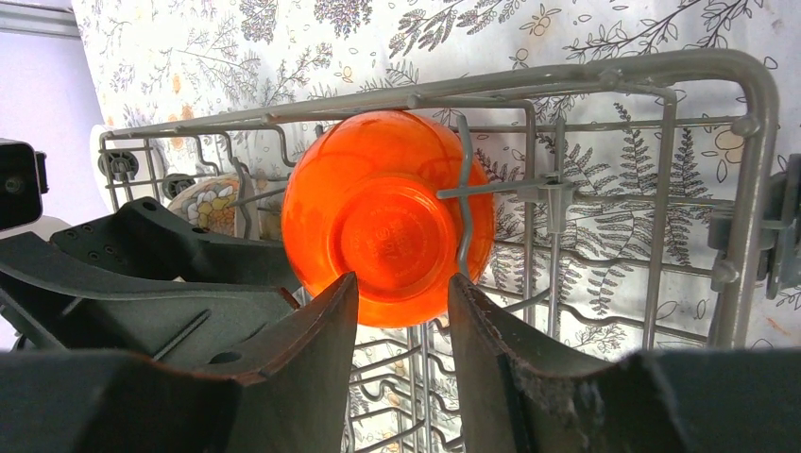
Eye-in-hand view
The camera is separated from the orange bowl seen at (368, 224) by 16.2 centimeters.
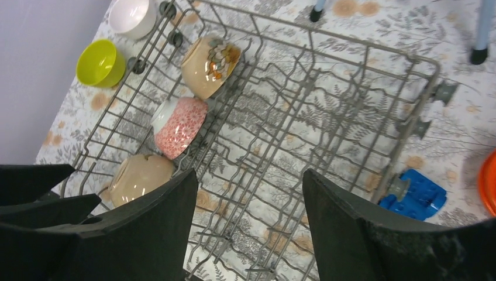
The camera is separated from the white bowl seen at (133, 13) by 58.3 centimeters.
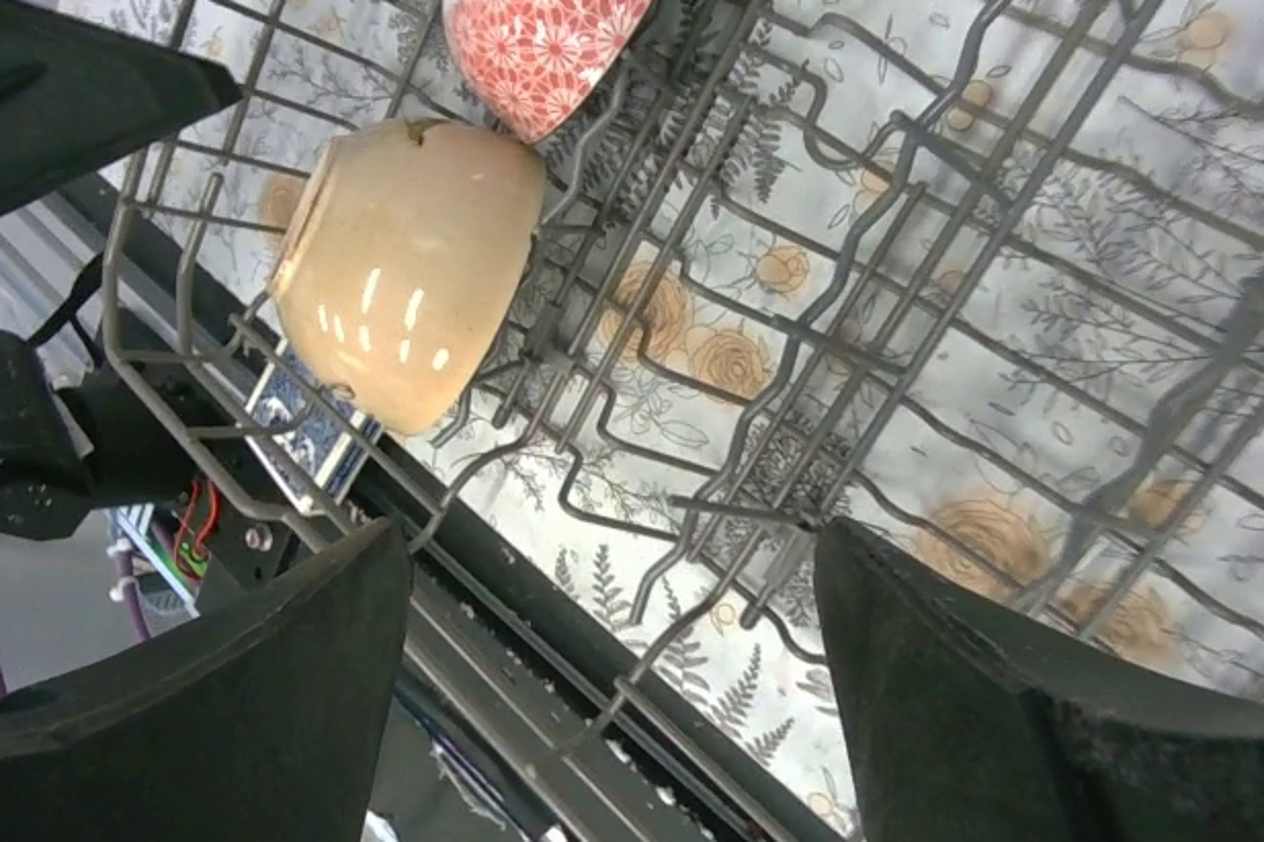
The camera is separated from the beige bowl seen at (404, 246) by 27.4 centimeters.
